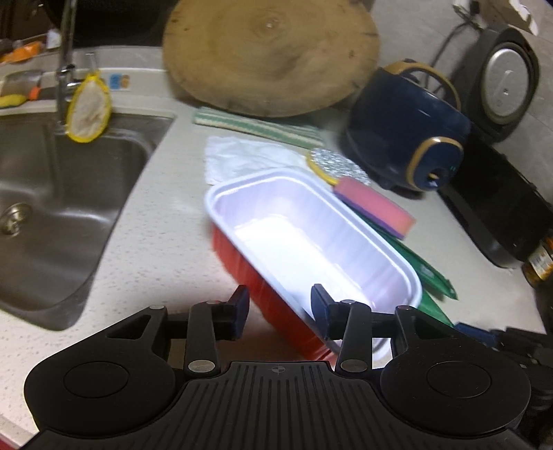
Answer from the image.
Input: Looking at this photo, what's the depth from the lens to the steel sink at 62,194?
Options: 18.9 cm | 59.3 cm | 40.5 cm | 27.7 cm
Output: 40.5 cm
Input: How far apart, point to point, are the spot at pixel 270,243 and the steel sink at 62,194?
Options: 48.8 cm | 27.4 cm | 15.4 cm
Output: 48.8 cm
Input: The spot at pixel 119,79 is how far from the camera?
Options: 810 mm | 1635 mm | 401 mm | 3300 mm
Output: 401 mm
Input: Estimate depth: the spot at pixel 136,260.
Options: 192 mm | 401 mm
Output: 192 mm
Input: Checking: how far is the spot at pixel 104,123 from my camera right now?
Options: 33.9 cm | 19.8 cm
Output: 33.9 cm
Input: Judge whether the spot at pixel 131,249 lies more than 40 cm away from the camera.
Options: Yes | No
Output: No
